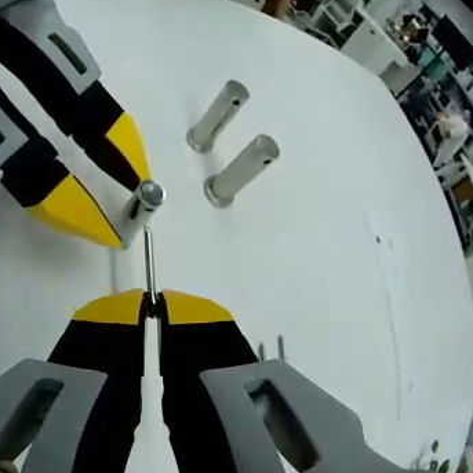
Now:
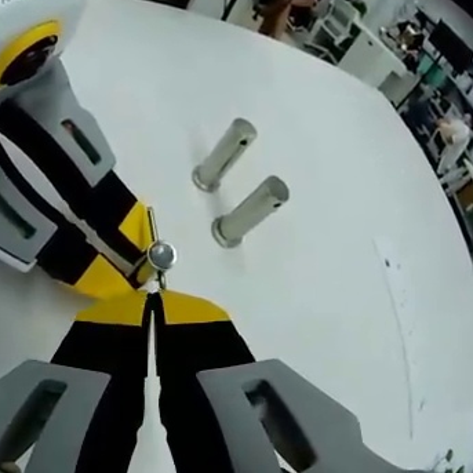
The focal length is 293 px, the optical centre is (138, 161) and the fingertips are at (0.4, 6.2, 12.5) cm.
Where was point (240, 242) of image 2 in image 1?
[231, 201]
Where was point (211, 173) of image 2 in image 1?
[205, 134]
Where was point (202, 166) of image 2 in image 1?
[195, 127]
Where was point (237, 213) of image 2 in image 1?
[229, 171]
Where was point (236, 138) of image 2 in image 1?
[229, 98]
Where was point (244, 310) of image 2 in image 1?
[234, 269]
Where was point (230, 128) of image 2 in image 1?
[224, 89]
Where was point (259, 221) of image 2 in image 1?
[250, 179]
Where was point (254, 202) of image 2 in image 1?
[245, 160]
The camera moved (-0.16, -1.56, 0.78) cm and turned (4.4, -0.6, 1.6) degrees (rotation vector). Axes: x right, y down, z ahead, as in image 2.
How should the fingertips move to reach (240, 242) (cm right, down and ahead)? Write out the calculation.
In image 1: (231, 201)
Lens distortion: too large to triangulate
Estimated depth ≈ 20.7 cm
Right of the camera ≈ 7.7 cm
Down from the camera ≈ 6.1 cm
Offset = (right, down, depth) - fingertips = (7.7, 6.1, 20.7) - (0.4, 6.2, 12.5) = (7.3, -0.1, 8.2) cm
Would the fingertips close on that exact spot? no
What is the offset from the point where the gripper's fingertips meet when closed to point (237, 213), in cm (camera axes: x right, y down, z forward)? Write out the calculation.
In image 1: (229, 171)
Lens distortion: too large to triangulate
Estimated depth ≈ 18.9 cm
Right of the camera ≈ 6.7 cm
Down from the camera ≈ 3.5 cm
Offset = (right, down, depth) - fingertips = (6.7, 3.5, 18.9) - (0.4, 6.2, 12.5) = (6.3, -2.7, 6.4) cm
Would the fingertips close on that exact spot? no
